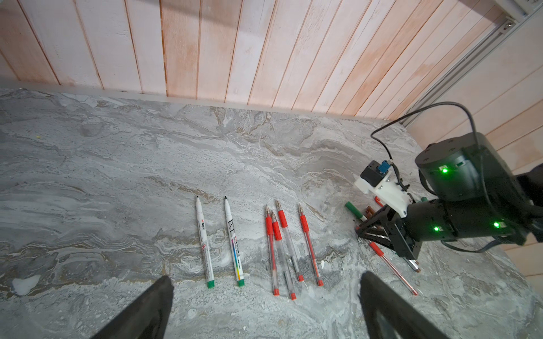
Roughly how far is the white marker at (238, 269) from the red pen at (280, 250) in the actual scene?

I'd say 80 mm.

